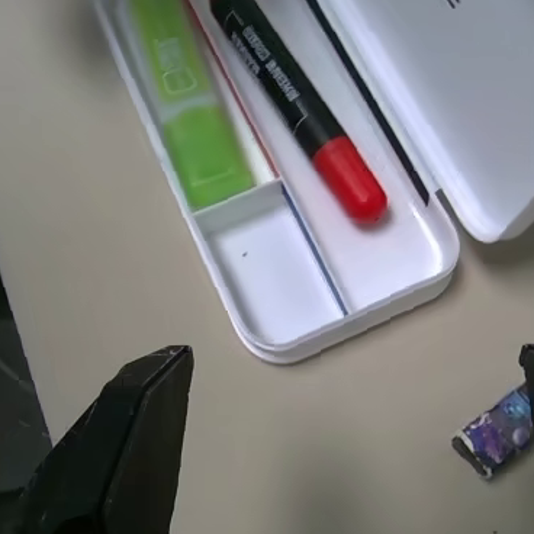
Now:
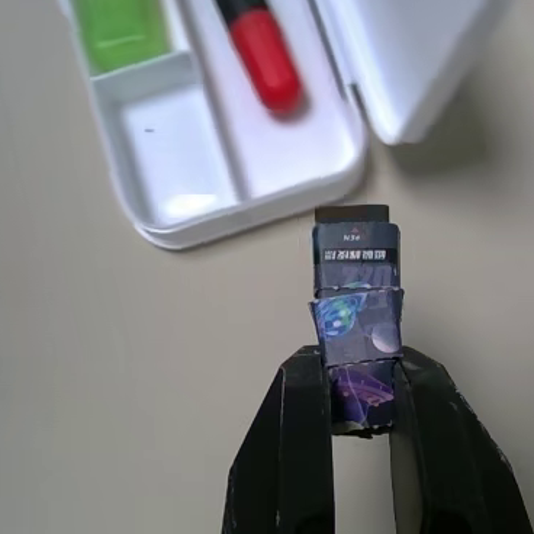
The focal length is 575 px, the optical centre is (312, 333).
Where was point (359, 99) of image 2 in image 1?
[446, 204]
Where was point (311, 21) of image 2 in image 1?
[383, 141]
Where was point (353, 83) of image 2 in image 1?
[438, 191]
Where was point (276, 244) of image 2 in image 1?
[383, 348]
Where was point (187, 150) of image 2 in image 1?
[286, 268]
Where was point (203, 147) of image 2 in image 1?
[300, 264]
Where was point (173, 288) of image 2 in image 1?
[289, 402]
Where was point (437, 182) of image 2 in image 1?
[525, 271]
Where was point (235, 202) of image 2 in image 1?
[339, 312]
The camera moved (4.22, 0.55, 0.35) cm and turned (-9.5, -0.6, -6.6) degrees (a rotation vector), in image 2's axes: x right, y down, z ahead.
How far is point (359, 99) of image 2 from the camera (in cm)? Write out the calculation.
Same point in image 1: (446, 204)
Lens distortion: small
Corrected for the turn = (446, 204) rotated by (9.5, 0.6, 6.6) degrees = (480, 117)
Shift in x = 480 − 359 = 121 px
Pixels from centre = 480 − 312 = 168 px
Depth = (focal length × move right − pixels from centre × move ahead) ÷ shift = (575 × 4.22 − 168 × 0.35) ÷ 121 = (2426.5 − 58.8) ÷ 121 = 2367.7 ÷ 121 = 19.6 cm
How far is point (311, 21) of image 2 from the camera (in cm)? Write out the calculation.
Same point in image 1: (383, 141)
Lens distortion: small
Corrected for the turn = (383, 141) rotated by (9.5, 0.6, 6.6) degrees = (423, 38)
Shift in x = 423 − 311 = 112 px
Pixels from centre = 423 − 312 = 111 px
Depth = (focal length × move right − pixels from centre × move ahead) ÷ shift = (575 × 4.22 − 111 × 0.35) ÷ 112 = (2426.5 − 38.85) ÷ 112 = 2387.65 ÷ 112 = 21.3 cm
